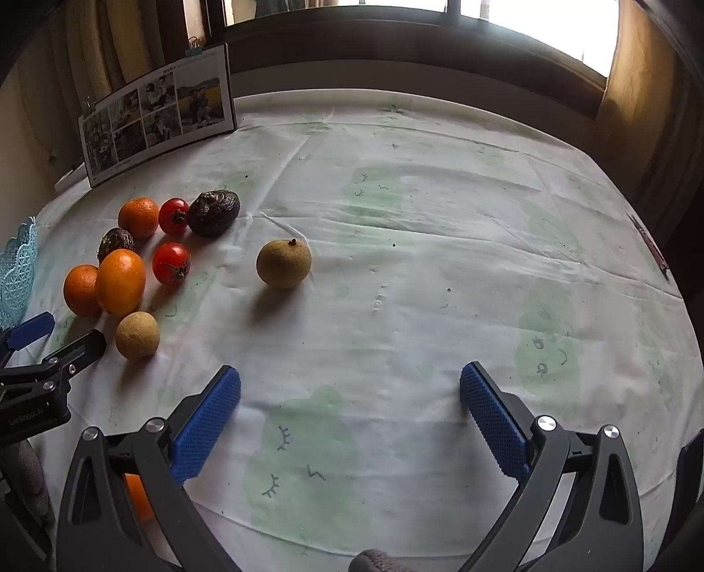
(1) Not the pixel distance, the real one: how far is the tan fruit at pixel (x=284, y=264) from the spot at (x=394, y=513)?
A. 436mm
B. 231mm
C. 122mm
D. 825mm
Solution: C
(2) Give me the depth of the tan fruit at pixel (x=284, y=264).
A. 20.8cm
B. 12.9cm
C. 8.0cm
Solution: B
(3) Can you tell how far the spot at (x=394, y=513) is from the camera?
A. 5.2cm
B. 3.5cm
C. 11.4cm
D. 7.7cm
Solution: D
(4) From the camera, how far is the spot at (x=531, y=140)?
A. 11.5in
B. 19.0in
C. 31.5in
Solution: A
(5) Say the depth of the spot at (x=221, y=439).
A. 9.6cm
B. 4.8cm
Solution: A
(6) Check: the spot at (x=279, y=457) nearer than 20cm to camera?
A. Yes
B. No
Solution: A
